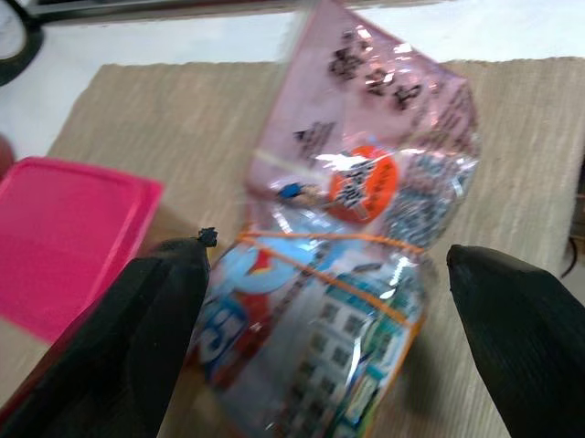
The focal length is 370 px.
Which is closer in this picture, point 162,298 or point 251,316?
point 162,298

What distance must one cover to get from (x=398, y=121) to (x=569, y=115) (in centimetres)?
7.7

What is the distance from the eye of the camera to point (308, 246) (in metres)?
0.113

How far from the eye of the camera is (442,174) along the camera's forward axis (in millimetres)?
117

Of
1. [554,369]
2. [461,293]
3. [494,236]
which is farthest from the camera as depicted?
[494,236]

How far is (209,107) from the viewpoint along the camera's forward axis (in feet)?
0.733

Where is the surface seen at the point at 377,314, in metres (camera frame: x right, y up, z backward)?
(0.022, -0.025, -0.102)

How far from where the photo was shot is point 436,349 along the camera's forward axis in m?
0.123

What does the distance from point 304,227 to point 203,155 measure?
0.115 m

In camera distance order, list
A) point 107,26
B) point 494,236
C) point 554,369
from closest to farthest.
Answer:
point 554,369 → point 494,236 → point 107,26

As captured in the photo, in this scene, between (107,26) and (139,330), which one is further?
(107,26)

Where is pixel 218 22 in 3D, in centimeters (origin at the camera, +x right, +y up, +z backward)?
(-5.2, 13.6, -25.4)

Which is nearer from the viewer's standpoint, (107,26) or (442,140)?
(442,140)

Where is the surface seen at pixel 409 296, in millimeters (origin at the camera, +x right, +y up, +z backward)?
(32, -21, -106)

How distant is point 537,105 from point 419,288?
0.321 ft

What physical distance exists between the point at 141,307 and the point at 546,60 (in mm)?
180

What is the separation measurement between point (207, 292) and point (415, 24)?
0.167 meters

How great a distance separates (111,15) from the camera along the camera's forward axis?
0.978 feet

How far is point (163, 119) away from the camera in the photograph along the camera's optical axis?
0.778 ft

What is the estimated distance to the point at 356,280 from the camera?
4.21 inches

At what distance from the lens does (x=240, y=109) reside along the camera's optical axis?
212 mm

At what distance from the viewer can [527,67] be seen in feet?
0.513
